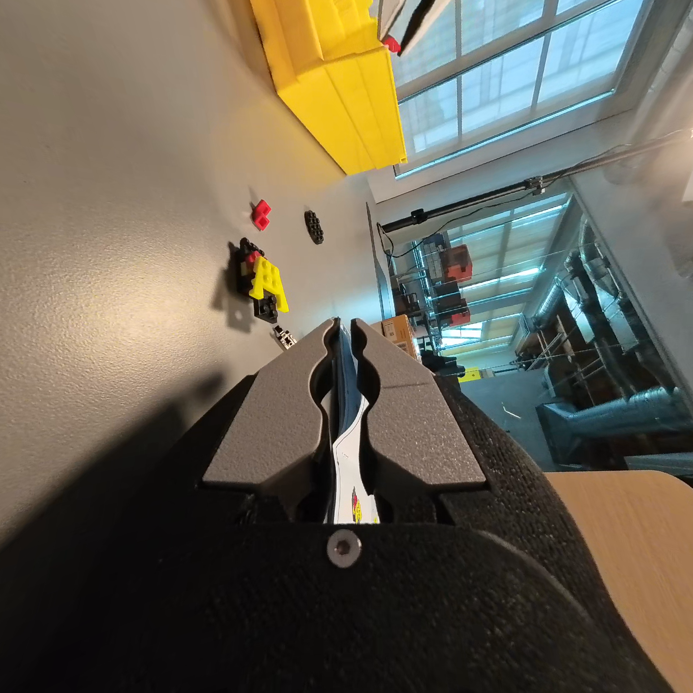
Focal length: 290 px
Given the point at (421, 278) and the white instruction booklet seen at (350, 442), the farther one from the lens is the point at (421, 278).
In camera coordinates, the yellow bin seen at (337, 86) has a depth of 1 ft.
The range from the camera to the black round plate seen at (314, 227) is 1 ft.
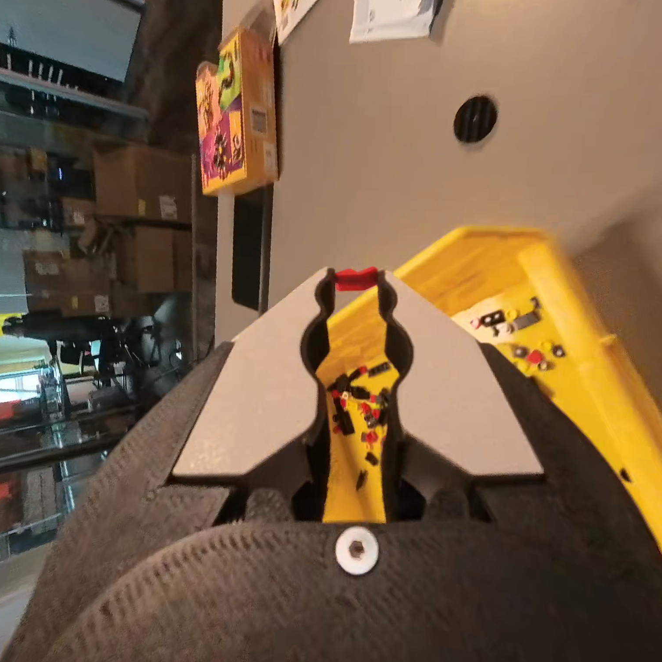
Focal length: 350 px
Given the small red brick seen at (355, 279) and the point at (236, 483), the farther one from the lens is the small red brick seen at (355, 279).
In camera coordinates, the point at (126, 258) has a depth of 8 ft.
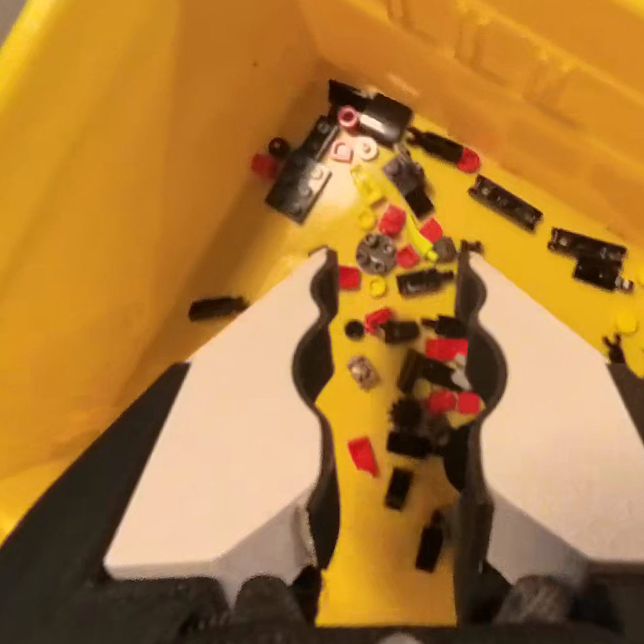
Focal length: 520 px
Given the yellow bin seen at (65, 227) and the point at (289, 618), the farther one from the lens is the yellow bin seen at (65, 227).
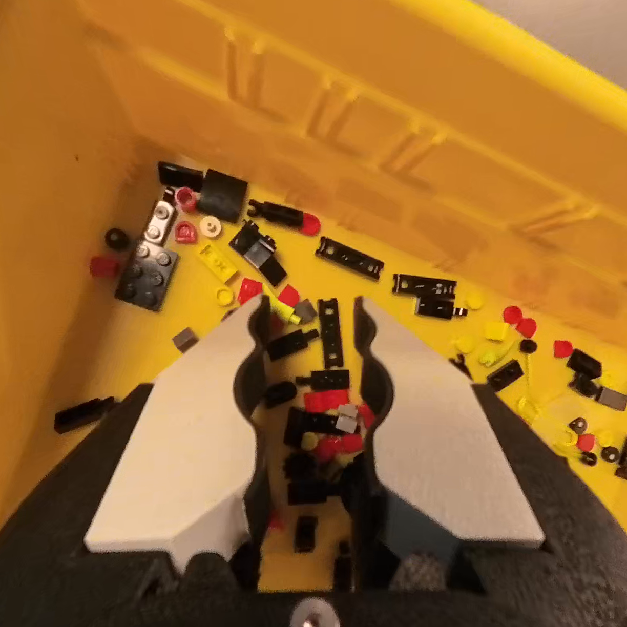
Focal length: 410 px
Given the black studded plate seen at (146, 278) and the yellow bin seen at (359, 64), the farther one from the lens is the black studded plate.
